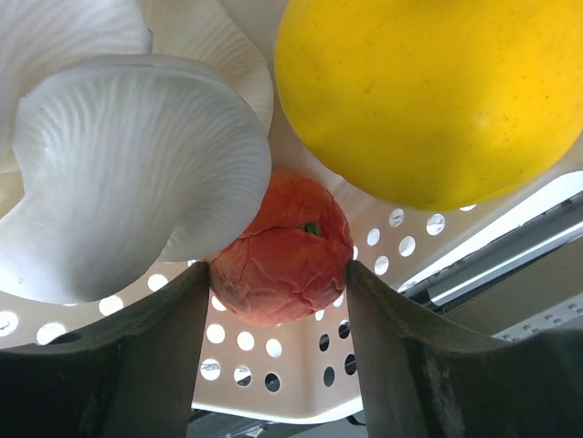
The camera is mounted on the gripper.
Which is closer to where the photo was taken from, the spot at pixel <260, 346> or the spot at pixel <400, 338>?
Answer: The spot at pixel <400, 338>
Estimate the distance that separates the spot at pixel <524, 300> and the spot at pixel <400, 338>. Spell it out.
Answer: Twenty-one centimetres
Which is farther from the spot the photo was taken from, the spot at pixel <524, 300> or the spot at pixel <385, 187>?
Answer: The spot at pixel <524, 300>
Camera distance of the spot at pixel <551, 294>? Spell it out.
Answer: Twenty-three centimetres
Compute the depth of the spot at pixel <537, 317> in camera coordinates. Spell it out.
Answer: Twenty-five centimetres
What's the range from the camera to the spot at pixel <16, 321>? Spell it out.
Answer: Twelve centimetres
